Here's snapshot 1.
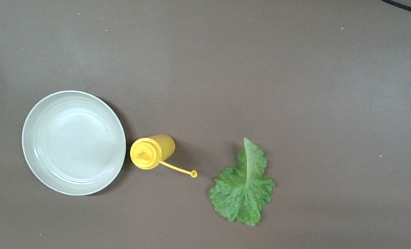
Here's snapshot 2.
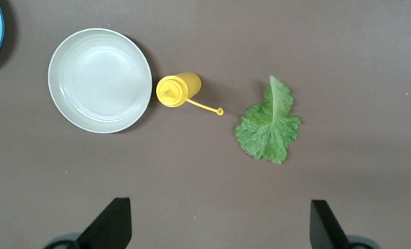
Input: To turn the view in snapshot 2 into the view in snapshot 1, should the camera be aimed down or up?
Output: up
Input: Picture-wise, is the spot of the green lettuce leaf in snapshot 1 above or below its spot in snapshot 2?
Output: below
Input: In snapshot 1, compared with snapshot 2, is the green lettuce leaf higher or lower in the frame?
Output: lower
